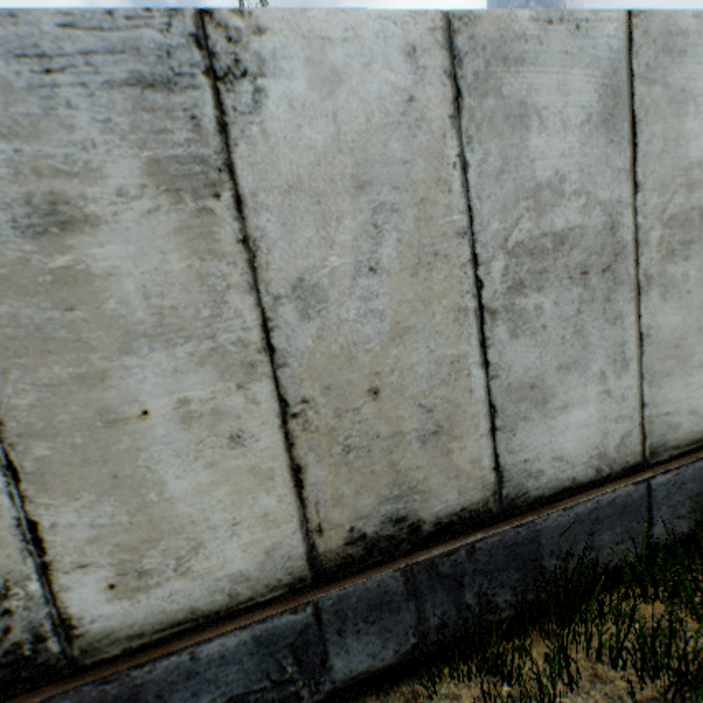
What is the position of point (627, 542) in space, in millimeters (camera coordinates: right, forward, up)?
(1990, 3612, -1368)

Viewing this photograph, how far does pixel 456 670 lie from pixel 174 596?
5.74 ft

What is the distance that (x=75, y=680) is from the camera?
8.90ft

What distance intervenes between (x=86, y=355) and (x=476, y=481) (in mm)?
2235

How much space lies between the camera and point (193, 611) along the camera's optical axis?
2.84 metres

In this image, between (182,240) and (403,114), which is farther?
(403,114)

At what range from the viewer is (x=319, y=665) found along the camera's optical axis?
306 cm

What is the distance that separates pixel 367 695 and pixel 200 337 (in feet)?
7.95

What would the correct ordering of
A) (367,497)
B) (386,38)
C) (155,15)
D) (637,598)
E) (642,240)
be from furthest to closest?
(637,598)
(642,240)
(367,497)
(386,38)
(155,15)

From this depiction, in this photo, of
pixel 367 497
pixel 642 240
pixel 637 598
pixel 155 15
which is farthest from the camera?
pixel 637 598

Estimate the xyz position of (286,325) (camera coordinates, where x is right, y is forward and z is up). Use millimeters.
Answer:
(-321, 2740, 129)

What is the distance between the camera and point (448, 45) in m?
2.74

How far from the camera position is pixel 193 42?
2.43 m

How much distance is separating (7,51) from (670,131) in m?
3.54

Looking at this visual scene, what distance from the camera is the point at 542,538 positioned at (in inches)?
133

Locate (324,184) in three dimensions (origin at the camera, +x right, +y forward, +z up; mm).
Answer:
(-125, 2680, 839)

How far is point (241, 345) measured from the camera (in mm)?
2695

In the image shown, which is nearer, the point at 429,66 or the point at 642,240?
the point at 429,66

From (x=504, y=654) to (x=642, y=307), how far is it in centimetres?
236

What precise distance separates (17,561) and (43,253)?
142 centimetres

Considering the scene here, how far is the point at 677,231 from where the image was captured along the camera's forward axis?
335 centimetres

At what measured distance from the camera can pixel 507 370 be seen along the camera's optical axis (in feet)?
10.3
